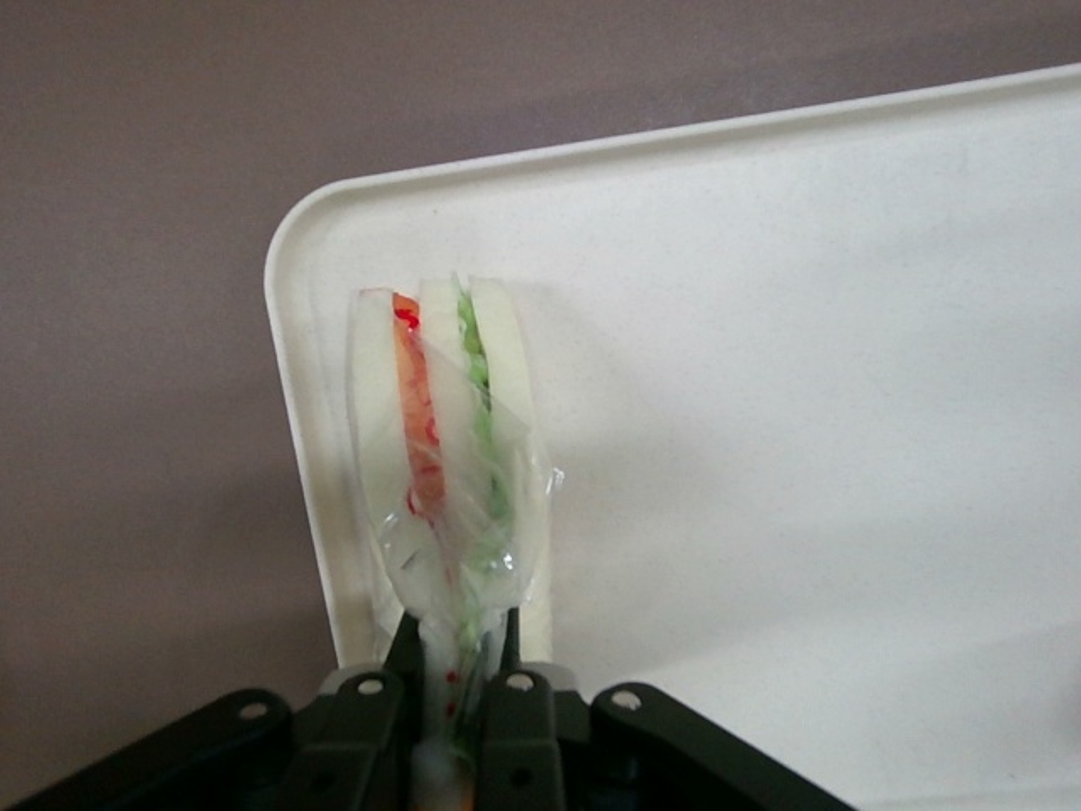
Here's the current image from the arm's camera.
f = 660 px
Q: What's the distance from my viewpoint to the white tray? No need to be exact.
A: about 22 centimetres
